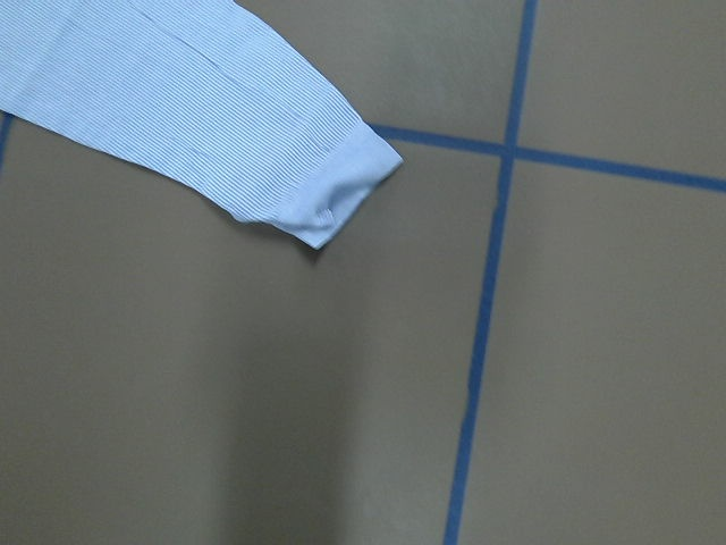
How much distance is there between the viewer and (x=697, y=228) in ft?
1.29

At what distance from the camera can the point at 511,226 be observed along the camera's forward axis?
0.40 meters

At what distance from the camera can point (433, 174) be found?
1.331ft

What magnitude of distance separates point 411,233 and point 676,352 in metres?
0.21

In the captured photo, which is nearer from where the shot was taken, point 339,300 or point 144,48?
point 339,300

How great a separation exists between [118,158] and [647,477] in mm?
466

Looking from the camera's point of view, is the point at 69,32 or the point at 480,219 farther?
the point at 69,32

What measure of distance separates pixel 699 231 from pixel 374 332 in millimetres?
255

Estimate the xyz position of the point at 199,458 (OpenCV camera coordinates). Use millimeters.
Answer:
(-122, 139, 388)

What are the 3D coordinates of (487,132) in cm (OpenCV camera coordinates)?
(9.5, -10.7, 40.7)

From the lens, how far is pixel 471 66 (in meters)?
0.41

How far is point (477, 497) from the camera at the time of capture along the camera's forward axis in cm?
37.8

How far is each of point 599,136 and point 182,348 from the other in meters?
0.36

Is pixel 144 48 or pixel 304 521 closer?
pixel 304 521

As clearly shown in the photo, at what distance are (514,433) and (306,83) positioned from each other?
0.31 meters

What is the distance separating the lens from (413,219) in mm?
403

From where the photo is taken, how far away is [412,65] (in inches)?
16.35

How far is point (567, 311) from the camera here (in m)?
0.39

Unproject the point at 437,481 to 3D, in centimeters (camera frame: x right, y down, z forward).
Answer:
(5.3, 15.3, 38.0)

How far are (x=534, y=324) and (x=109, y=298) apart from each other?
0.32 meters

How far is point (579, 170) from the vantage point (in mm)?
401
